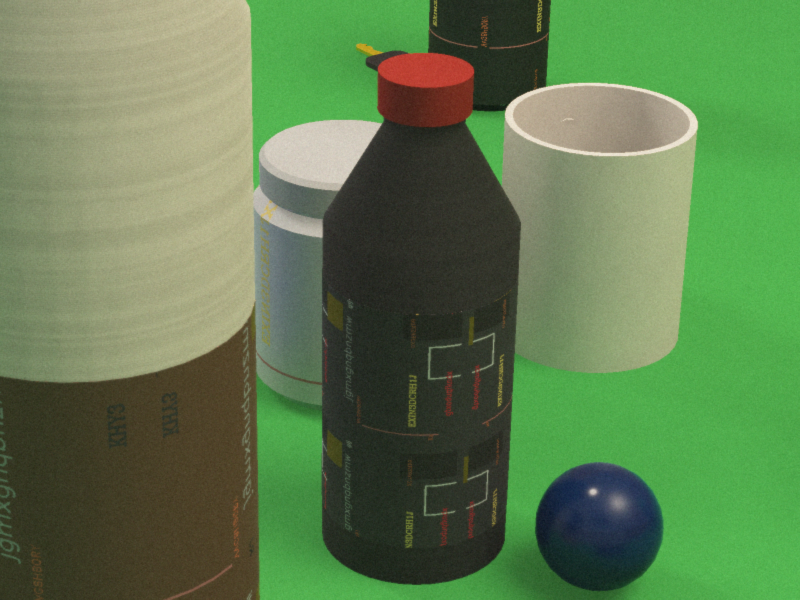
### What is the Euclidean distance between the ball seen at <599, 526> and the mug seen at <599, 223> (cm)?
about 16.4 cm

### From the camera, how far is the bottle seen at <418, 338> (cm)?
about 64.6 cm

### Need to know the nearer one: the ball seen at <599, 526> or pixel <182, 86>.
pixel <182, 86>

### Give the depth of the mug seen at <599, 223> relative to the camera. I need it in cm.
about 79.0 cm

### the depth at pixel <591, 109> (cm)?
about 84.7 cm

